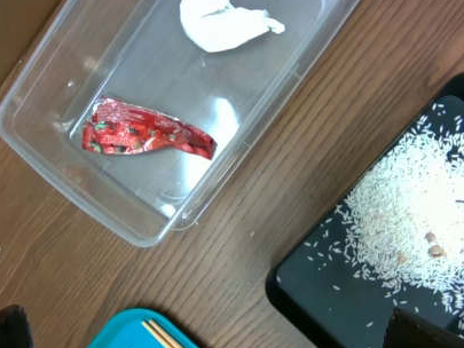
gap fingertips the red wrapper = 307 millimeters
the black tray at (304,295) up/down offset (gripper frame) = down by 176 millimeters
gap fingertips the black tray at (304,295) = 298 millimeters
